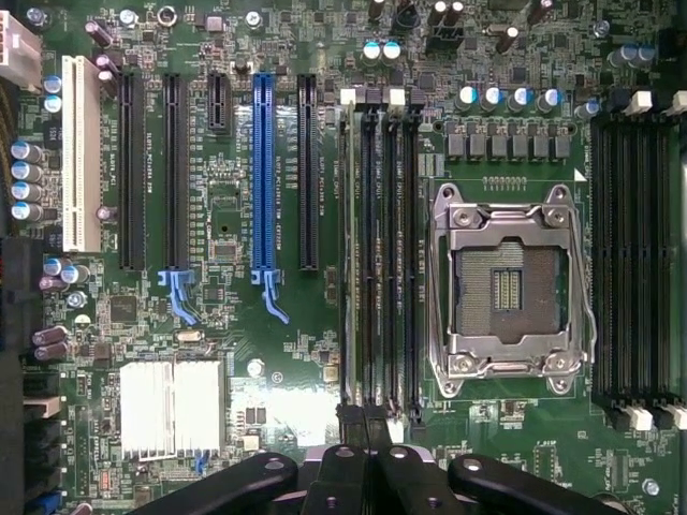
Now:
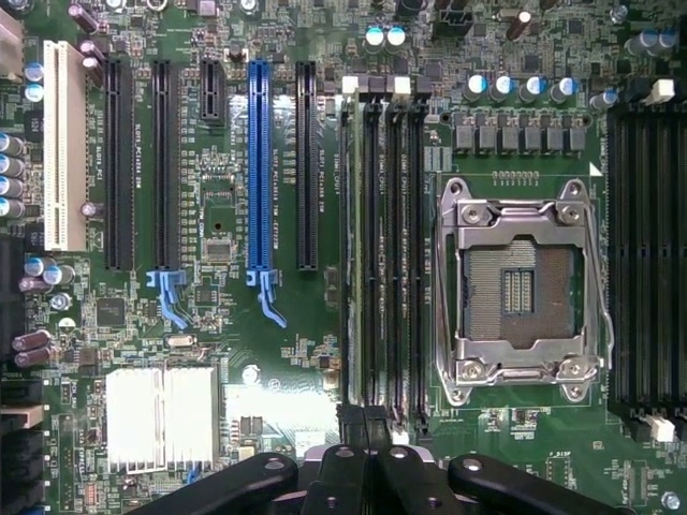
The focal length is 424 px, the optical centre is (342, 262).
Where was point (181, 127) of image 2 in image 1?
[190, 135]
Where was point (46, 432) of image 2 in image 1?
[63, 422]
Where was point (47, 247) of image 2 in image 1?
[65, 248]
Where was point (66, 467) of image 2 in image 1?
[81, 454]
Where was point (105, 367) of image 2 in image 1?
[118, 361]
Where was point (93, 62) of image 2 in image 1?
[109, 75]
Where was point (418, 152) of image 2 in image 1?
[412, 159]
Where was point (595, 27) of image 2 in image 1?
[579, 41]
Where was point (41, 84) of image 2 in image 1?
[59, 95]
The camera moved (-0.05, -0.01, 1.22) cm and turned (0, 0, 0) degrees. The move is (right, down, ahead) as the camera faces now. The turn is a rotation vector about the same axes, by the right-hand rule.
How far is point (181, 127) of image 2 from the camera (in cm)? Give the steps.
In image 1: (190, 135)
Lens distortion: small
Without the rotation = (190, 135) rotated by (0, 0, 0) degrees = (190, 135)
Disparity in x = 190 − 181 = 9 px, too small to triangulate
Depth by eye ≈ 18.9 cm
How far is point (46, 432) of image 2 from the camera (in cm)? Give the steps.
In image 1: (63, 422)
Lens distortion: small
Without the rotation = (63, 422) rotated by (0, 0, 0) degrees = (63, 422)
Disparity in x = 63 − 46 = 17 px
Pixels from centre = 63 − 342 = -279 px
Depth = (focal length × move right − pixels from centre × move ahead) ÷ disparity = (424 × (-0.05) − (-279) × 1.22) ÷ 17 = (-21.2 − (-340.38)) ÷ 17 = 319.18 ÷ 17 = 18.8 cm
